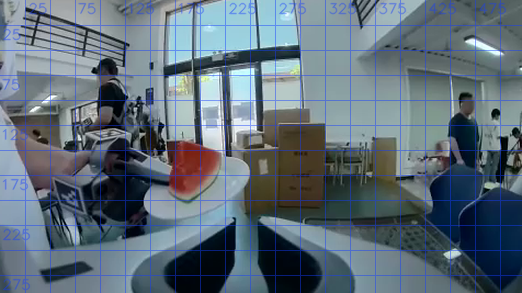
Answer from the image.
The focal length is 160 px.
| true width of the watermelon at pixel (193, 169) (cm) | 5.8 |
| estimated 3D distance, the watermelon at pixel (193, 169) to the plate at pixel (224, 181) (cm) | 4.3 |
